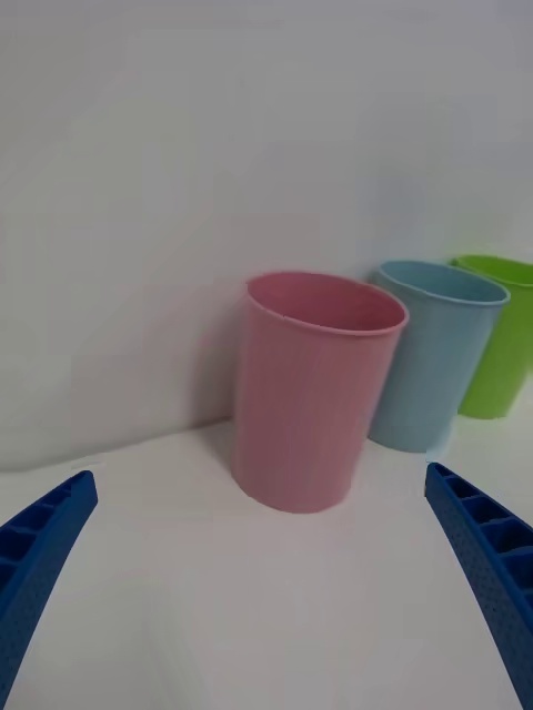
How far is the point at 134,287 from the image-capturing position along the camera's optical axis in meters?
0.456

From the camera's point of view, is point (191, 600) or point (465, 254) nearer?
point (191, 600)

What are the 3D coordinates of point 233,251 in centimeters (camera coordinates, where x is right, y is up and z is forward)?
(-3.5, 11.9, 49.0)

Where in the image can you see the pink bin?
(311,394)

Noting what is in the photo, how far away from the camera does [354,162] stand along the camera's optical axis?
0.513 metres

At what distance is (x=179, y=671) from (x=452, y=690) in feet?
0.677

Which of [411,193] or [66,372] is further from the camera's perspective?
[411,193]

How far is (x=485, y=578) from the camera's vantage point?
10.5cm

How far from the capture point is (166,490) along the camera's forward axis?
48.8 cm

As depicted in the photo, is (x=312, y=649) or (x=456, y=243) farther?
(x=456, y=243)

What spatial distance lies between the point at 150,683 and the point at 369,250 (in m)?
0.520

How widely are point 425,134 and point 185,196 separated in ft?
1.060

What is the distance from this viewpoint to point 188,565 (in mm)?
407

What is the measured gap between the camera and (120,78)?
1.202 ft

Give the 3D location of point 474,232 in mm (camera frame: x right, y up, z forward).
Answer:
(326, 194, 673)

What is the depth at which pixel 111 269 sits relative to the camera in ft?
1.429

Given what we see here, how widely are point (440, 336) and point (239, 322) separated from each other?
24.0 cm

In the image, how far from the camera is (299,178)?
487mm
